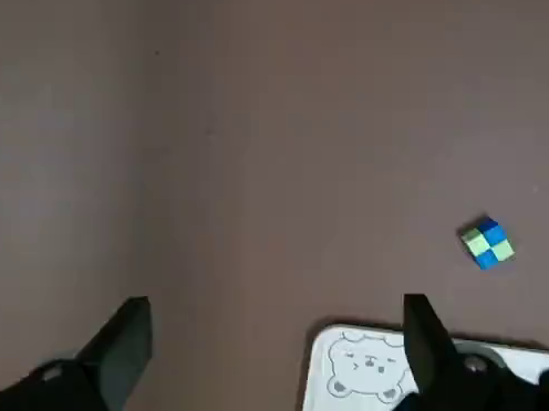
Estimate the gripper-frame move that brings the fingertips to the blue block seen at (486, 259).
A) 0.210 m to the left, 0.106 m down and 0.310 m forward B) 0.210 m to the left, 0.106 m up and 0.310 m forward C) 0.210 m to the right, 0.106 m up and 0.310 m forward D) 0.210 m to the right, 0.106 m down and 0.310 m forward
D) 0.210 m to the right, 0.106 m down and 0.310 m forward

